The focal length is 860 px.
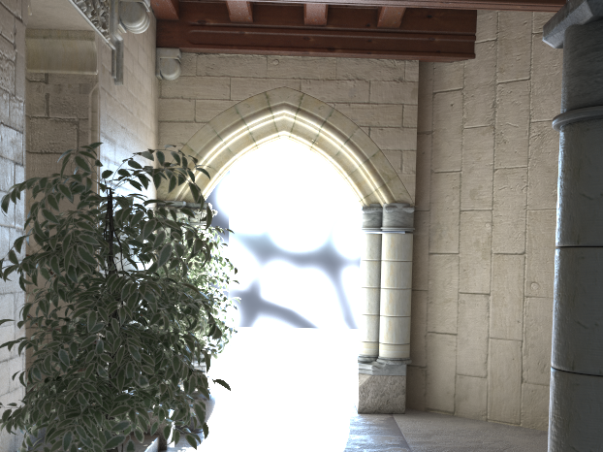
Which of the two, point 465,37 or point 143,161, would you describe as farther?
point 465,37

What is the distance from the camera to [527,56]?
674 centimetres

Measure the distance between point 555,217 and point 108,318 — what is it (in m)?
4.63

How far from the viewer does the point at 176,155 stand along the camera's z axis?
291 cm

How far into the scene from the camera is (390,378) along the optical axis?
708cm

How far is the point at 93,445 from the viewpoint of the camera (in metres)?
2.64

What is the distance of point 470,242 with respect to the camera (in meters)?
7.01

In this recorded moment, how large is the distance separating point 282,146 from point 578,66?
7550mm

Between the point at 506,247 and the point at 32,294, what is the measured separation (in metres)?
3.62

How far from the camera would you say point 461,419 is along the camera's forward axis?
6864mm

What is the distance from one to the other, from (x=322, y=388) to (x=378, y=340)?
1.47 m

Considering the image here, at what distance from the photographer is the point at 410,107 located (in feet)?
23.7

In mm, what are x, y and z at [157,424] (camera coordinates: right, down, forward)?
(-485, 666, 2864)

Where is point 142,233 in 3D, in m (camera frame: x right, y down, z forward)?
(-0.48, 0.02, 2.64)

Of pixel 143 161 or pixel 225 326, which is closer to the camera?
pixel 225 326

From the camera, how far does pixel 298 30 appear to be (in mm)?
7098

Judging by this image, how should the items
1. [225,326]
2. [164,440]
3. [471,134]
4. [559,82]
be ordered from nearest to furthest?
1. [164,440]
2. [225,326]
3. [559,82]
4. [471,134]

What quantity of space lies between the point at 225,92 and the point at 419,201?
1.86 meters

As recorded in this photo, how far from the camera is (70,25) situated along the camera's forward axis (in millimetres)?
4995

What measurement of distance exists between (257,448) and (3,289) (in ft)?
8.58

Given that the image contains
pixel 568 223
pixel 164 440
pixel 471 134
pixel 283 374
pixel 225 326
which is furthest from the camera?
pixel 283 374

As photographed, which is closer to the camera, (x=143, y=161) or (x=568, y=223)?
(x=568, y=223)

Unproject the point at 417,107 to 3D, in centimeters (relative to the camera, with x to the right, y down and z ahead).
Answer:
(96, -98, 721)
